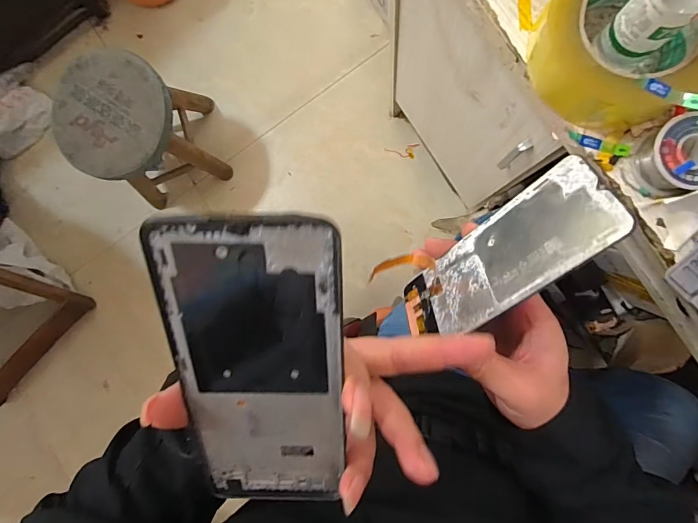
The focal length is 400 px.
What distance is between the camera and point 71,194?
1.264 metres

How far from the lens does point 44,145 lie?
119.9 centimetres

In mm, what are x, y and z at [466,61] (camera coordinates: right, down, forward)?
(158, -268, 531)

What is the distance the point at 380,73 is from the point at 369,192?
0.328 metres

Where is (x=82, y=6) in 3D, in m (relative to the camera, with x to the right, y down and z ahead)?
(-0.781, -0.749, 1.160)

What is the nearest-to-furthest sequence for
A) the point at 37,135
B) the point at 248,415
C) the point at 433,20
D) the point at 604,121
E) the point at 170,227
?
1. the point at 170,227
2. the point at 248,415
3. the point at 604,121
4. the point at 433,20
5. the point at 37,135

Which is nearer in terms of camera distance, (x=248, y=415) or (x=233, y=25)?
(x=248, y=415)

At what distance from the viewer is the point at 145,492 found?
270 millimetres

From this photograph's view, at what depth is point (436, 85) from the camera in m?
0.678

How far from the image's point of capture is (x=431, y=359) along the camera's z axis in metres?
0.215

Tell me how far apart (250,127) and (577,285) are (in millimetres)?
904

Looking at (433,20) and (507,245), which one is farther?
(433,20)

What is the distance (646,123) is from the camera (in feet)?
1.010

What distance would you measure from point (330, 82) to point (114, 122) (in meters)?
0.544

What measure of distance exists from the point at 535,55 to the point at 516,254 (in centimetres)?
17.4

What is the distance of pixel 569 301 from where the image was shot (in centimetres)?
77.9

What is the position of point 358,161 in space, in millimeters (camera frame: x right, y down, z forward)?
(26, -264, 1044)

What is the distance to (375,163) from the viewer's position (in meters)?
1.040

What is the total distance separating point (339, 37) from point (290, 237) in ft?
3.655

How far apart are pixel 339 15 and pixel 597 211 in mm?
1099

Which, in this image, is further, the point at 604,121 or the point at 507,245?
the point at 604,121

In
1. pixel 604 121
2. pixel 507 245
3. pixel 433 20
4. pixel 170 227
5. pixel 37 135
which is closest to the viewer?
pixel 170 227

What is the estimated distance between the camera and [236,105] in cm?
112.6
